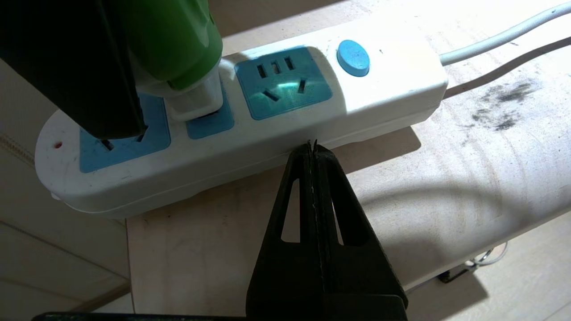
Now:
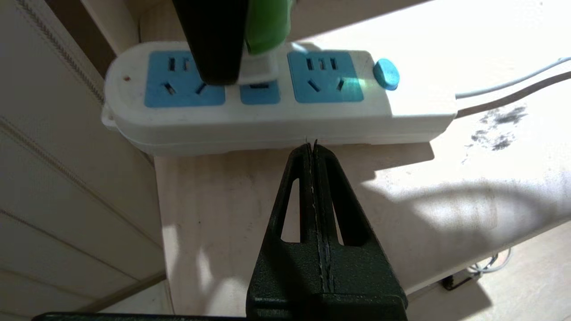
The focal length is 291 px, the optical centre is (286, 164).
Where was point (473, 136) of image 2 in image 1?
[473, 116]
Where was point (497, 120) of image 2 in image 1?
[499, 98]
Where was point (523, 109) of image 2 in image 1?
[528, 85]
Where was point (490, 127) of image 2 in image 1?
[492, 106]
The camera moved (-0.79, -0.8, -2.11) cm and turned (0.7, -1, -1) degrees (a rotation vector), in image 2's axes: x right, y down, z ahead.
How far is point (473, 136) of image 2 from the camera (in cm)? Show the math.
Match in image 1: (473, 116)
Lens distortion: small
Without the rotation = (473, 116) rotated by (-0.7, 1, 1) degrees = (481, 122)
Disparity in y = 122 - 136 = -14 px
Pixels from centre = 122 - 164 = -42 px
Depth = (focal length * move down - pixels from centre * move ahead) / disparity = (291 * (-0.8) - (-42) * (-2.11)) / (-14) = (-232.8 - 88.62) / (-14) = -321.42 / (-14) = 23.0 cm
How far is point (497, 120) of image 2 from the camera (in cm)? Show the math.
Match in image 1: (499, 98)
Lens distortion: small
Without the rotation = (499, 98) rotated by (-0.7, 1, 1) degrees = (507, 105)
Disparity in y = 105 - 120 = -15 px
Pixels from centre = 105 - 164 = -59 px
Depth = (focal length * move down - pixels from centre * move ahead) / disparity = (291 * (-0.8) - (-59) * (-2.11)) / (-15) = (-232.8 - 124.49) / (-15) = -357.29 / (-15) = 23.8 cm
